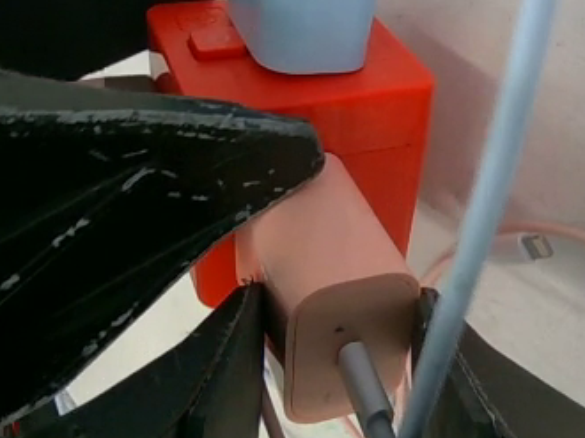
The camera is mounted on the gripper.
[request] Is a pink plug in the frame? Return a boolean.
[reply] true
